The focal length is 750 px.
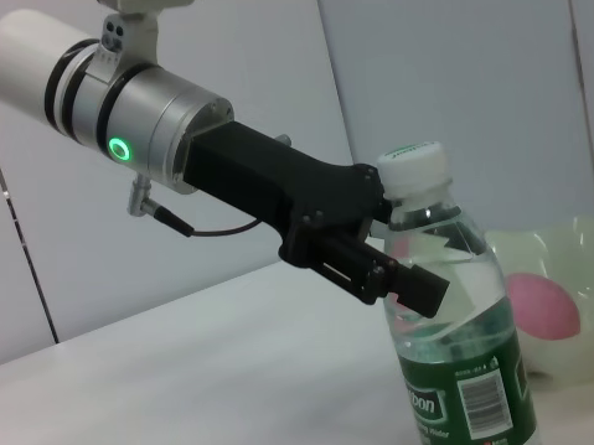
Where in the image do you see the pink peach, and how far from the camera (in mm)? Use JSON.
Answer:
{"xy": [541, 303], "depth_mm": 464}

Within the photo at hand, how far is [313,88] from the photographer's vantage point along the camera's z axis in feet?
3.070

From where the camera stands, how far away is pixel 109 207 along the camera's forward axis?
33.21 inches

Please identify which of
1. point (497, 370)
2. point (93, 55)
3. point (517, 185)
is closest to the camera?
point (497, 370)

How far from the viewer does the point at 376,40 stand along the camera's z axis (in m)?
0.842

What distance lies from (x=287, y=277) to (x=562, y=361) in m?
0.448

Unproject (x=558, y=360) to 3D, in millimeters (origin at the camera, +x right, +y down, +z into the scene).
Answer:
(153, 81, 437)

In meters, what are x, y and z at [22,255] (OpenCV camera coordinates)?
(-0.290, 0.036, 0.812)

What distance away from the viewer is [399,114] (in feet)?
2.770

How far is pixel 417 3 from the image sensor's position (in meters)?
0.756

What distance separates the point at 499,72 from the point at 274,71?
1.038 ft

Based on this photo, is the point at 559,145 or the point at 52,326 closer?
the point at 559,145

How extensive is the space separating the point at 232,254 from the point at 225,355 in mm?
262

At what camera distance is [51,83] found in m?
0.386

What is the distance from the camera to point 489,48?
0.683m

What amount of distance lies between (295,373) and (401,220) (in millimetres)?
261

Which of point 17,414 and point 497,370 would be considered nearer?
point 497,370

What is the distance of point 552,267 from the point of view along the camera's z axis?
584 millimetres
